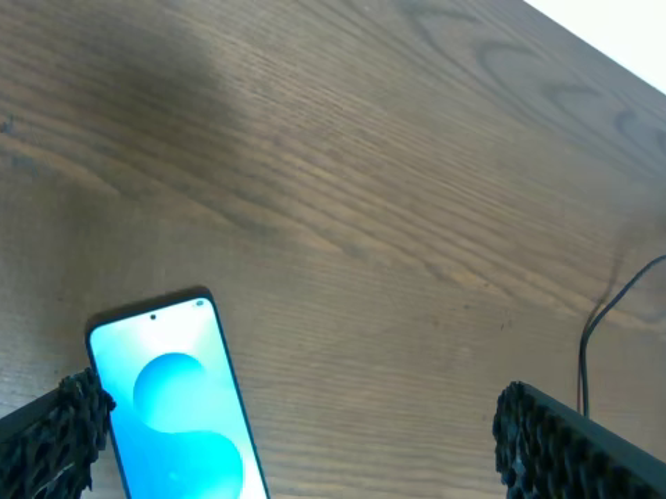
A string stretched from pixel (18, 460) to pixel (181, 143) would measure 9.8 inches.
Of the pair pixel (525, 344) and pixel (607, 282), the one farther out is pixel (607, 282).
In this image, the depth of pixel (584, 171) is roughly 20.7 inches.
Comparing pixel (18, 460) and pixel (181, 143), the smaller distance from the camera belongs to pixel (18, 460).
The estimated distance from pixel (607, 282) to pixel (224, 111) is 17.4 inches.
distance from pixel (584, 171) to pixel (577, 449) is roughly 20.6 inches
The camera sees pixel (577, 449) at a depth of 3.1 inches.
